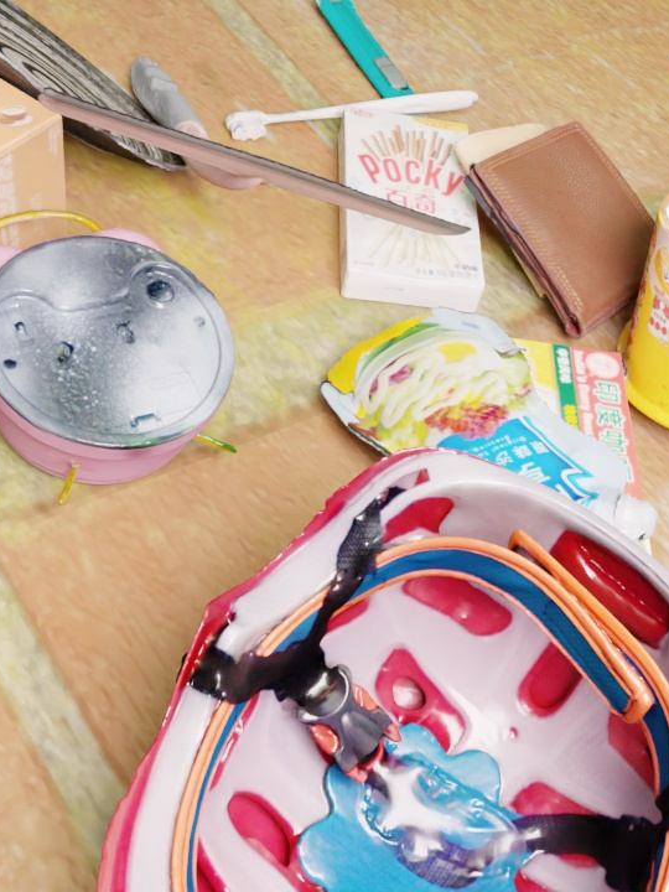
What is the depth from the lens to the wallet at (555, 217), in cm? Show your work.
Edge pixels: (490, 129), (616, 313)
Physical size across the line of sight ≈ 13.9 cm
Apparent size = √((616 − 490)² + (313 − 129)²) = 223 px
Focal length ≈ 1140 px
Distance = focal length × physical size ÷ apparent size = 1140 × 13.9 ÷ 223 = 71.1 cm
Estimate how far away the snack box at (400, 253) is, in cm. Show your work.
Edge pixels: (412, 115), (412, 306)
Physical size across the line of sight ≈ 12.2 cm
Apparent size = 306 − 115 = 191 px
Distance = focal length × physical size ÷ apparent size = 1140 × 12.2 ÷ 191 = 72.8 cm
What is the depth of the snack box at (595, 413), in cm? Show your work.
Edge pixels: (515, 339), (640, 479)
Physical size across the line of sight ≈ 10.3 cm
Apparent size = √((640 − 515)² + (479 − 339)²) = 188 px
Distance = focal length × physical size ÷ apparent size = 1140 × 10.3 ÷ 188 = 62.5 cm
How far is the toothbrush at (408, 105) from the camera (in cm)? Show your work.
Edge pixels: (227, 127), (476, 101)
Physical size across the line of sight ≈ 17.0 cm
Apparent size = √((476 − 227)² + (127 − 101)²) = 250 px
Distance = focal length × physical size ÷ apparent size = 1140 × 17.0 ÷ 250 = 77.5 cm
